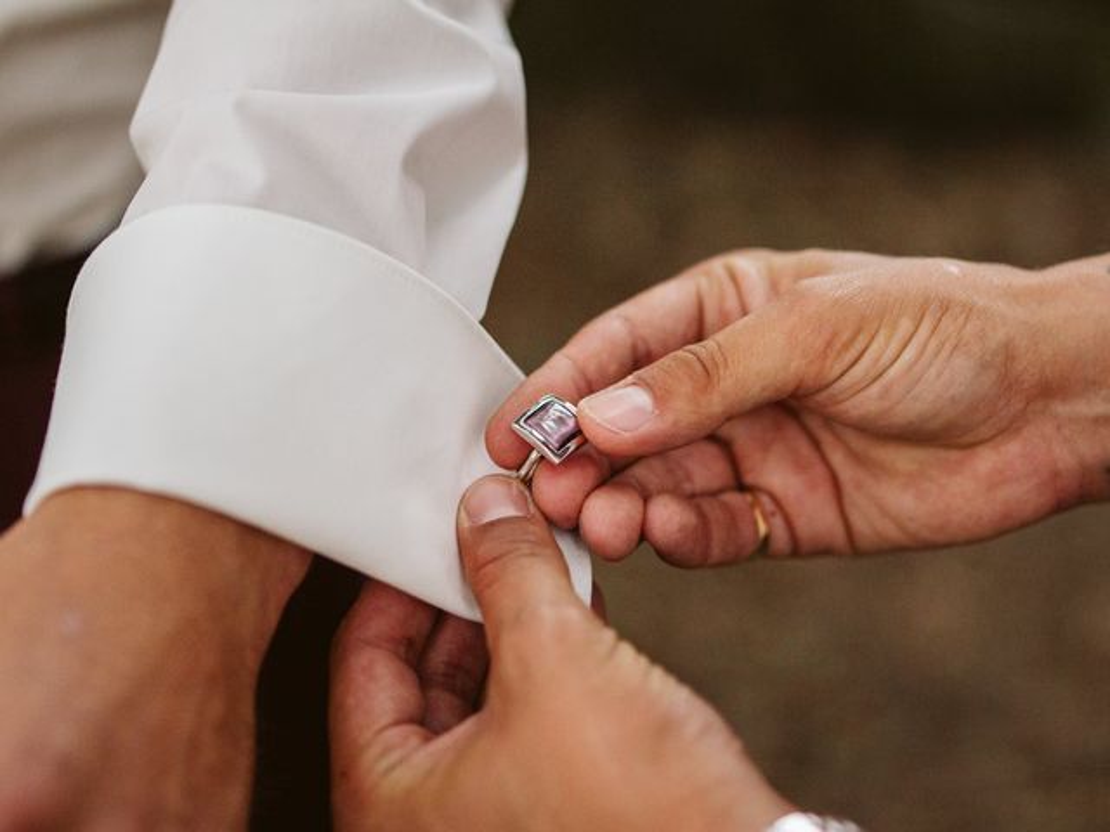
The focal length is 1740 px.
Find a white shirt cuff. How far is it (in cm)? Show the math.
Pixel: (281, 389)
Edge pixels: (73, 300), (588, 560)
Size in the image = √((588 − 73)² + (560 − 300)²) = 577 px
Actual size ≈ 12.5 cm
Distance from the camera = focal length × actual size / size in the image = 1740 × 12.5 / 577 = 37.7 cm
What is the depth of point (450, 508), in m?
0.40
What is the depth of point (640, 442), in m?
0.42
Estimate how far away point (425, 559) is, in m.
0.39
